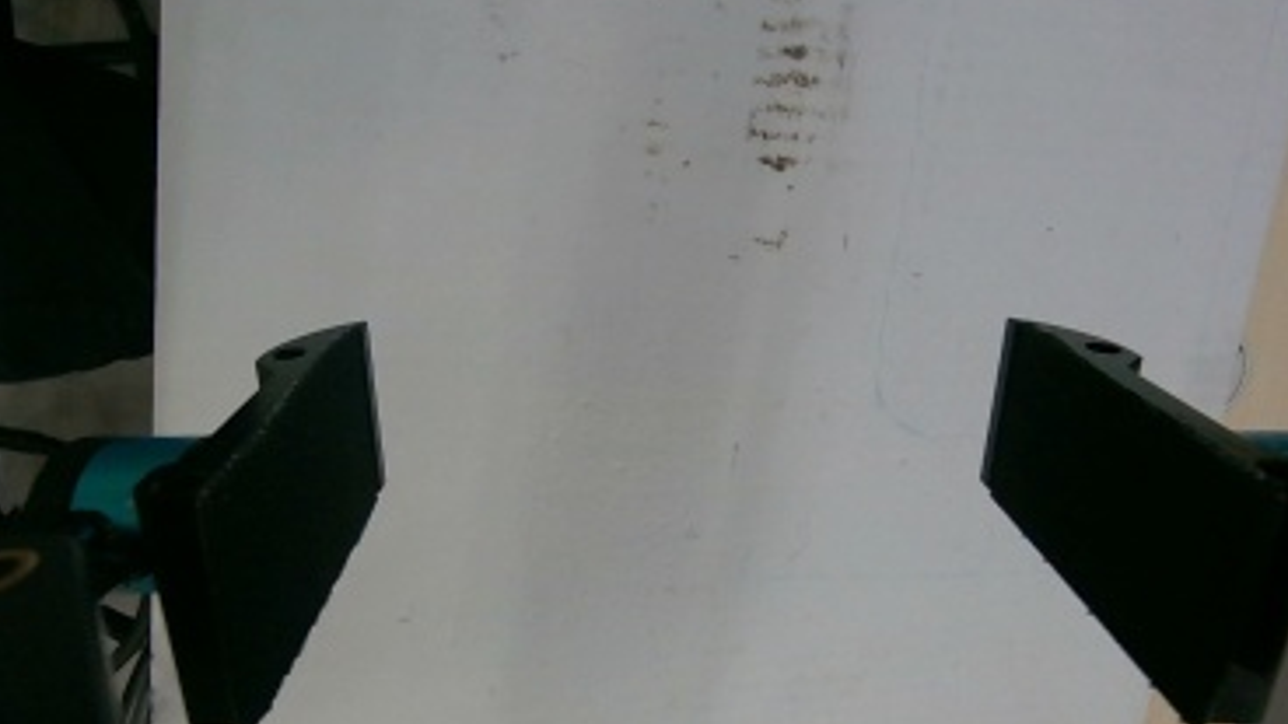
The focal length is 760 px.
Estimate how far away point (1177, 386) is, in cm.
36.4
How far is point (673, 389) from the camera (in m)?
0.315
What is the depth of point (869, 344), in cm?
32.9
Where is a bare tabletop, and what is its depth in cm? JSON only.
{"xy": [614, 246], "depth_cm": 30.0}
